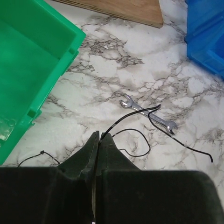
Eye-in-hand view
Work out how far the spot at pixel (x=212, y=153) is from the camera's viewpoint. 0.451 m
So how far away from us is the green bin at (x=6, y=79) in this picture? 0.242 m
nearer the camera? the spot at pixel (x=125, y=155) or the spot at pixel (x=26, y=200) The spot at pixel (x=26, y=200)
